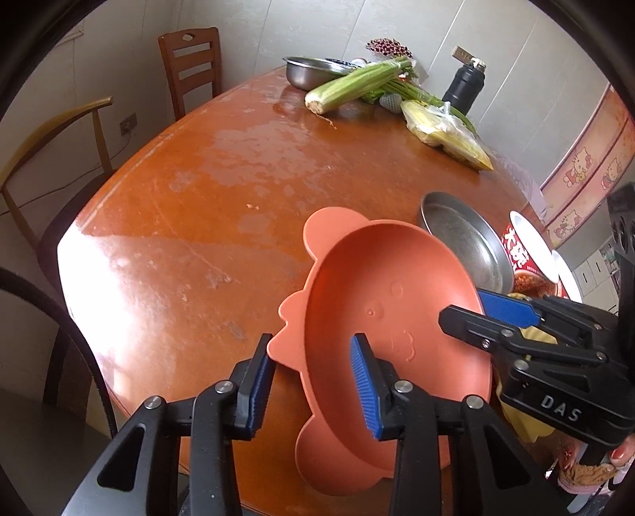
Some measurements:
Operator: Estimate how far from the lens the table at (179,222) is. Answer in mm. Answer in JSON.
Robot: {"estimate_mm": 160}
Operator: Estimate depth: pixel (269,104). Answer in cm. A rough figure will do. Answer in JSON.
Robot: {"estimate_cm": 32}
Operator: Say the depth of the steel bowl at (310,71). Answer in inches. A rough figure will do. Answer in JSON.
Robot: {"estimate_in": 14}
